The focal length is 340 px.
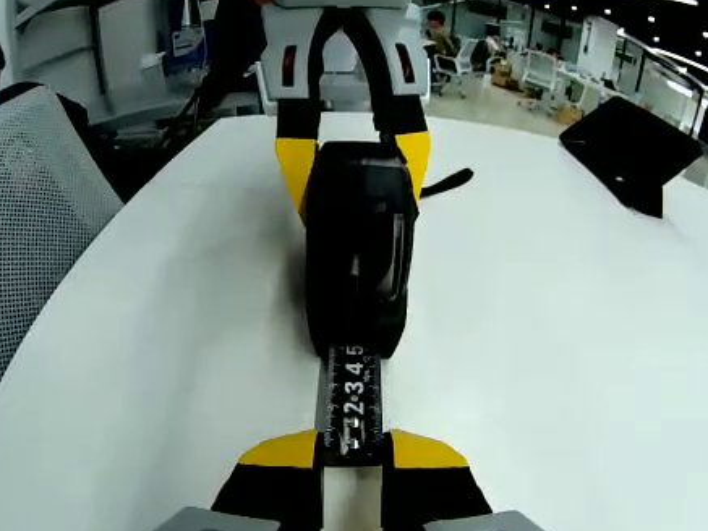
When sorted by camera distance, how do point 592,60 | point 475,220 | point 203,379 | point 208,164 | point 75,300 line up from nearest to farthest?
point 203,379 → point 75,300 → point 475,220 → point 208,164 → point 592,60

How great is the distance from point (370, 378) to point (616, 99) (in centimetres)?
57.4

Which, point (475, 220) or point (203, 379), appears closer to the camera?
point (203, 379)

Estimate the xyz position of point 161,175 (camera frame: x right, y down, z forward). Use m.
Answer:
(-0.218, -0.101, 0.334)

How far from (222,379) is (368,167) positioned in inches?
4.77

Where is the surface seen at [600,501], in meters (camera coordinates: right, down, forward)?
(0.116, 0.112, 0.101)

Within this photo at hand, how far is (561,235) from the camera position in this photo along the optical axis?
10.30 inches

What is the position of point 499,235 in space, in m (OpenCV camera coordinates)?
(0.117, -0.024, 0.256)

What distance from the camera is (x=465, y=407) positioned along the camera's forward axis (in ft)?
0.483

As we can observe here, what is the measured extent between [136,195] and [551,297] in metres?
0.385

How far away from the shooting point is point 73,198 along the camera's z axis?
23.6cm

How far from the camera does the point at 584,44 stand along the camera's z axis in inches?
139.16

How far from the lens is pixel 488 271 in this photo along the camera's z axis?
8.78 inches

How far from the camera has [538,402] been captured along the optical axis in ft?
0.482

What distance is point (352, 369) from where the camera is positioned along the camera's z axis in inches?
5.73

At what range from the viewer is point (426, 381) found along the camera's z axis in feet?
0.521

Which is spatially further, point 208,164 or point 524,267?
point 208,164

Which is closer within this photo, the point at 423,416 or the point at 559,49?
the point at 423,416

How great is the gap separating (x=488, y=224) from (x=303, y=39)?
0.654 feet

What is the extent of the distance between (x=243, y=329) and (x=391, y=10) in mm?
199

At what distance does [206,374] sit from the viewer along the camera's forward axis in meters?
0.155

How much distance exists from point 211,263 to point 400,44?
185mm

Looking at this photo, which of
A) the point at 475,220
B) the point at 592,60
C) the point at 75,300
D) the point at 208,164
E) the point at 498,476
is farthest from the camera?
the point at 592,60
